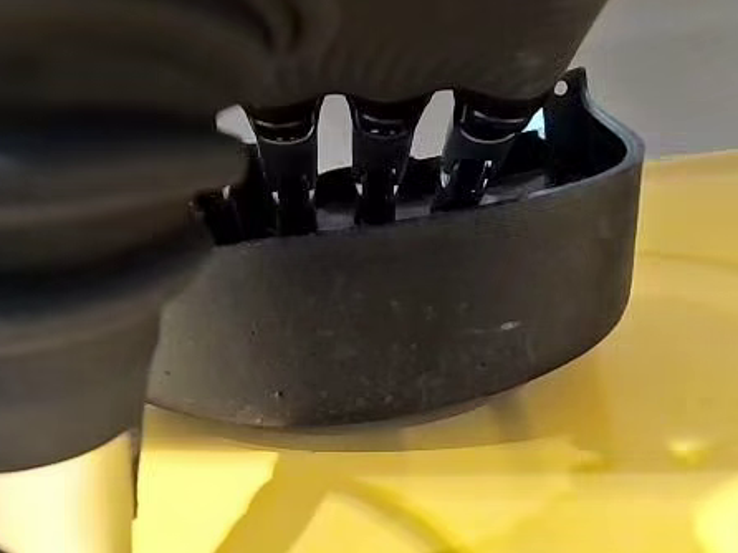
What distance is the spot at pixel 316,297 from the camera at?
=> approx. 13.2 centimetres
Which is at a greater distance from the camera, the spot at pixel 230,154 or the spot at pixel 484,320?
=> the spot at pixel 484,320
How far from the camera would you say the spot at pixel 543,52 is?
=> approx. 8.9 centimetres
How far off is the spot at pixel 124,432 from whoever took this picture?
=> approx. 7.5 centimetres
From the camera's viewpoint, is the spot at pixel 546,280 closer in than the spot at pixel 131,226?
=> no
